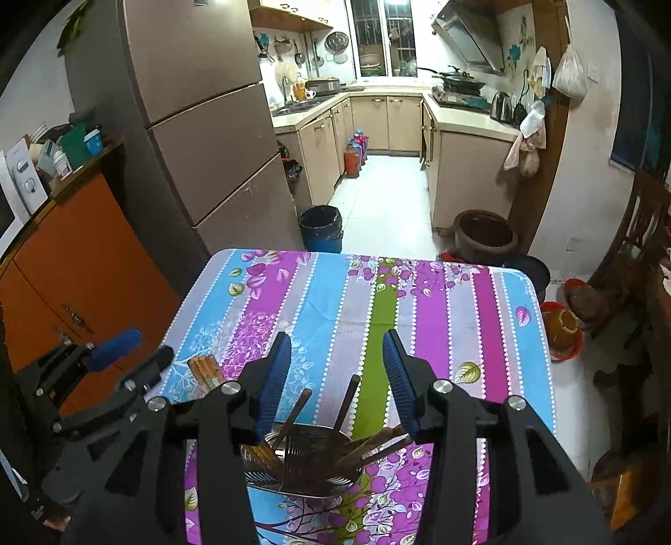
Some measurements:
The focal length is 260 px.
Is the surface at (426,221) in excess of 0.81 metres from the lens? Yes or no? yes
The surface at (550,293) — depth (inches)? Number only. 47.3
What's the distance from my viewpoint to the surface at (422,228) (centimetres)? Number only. 176.6
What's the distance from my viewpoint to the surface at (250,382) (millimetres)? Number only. 87
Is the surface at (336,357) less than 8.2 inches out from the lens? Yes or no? no
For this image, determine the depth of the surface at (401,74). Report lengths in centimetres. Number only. 237.3
